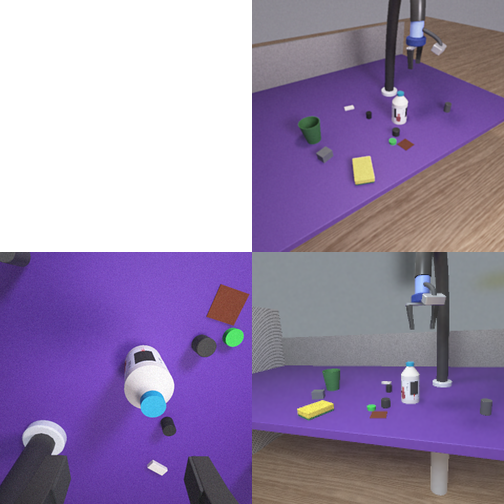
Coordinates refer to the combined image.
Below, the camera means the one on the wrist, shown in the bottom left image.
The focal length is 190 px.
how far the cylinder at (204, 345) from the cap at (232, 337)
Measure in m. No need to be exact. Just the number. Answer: 0.06
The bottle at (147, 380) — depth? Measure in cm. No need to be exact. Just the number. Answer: 24
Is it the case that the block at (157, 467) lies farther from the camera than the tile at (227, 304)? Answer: yes
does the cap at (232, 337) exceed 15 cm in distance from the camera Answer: yes
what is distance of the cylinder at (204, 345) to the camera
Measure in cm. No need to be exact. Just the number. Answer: 31
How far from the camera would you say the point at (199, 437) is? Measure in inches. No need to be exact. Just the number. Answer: 17
